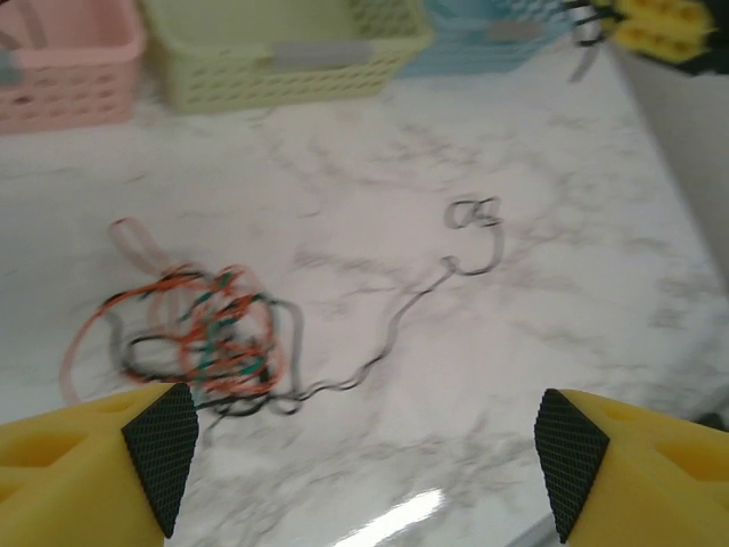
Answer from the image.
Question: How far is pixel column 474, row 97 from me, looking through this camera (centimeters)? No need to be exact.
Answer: Roughly 49 cm from the viewpoint.

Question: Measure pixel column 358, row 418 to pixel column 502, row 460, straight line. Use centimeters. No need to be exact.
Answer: Roughly 13 cm in a straight line.

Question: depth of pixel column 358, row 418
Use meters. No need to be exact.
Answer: 0.32 m or so.

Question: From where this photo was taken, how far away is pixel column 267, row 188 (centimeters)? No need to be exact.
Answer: Roughly 35 cm from the viewpoint.

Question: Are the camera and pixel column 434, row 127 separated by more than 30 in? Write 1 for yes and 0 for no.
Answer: 0

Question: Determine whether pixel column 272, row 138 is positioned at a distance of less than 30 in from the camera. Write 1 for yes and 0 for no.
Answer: 1

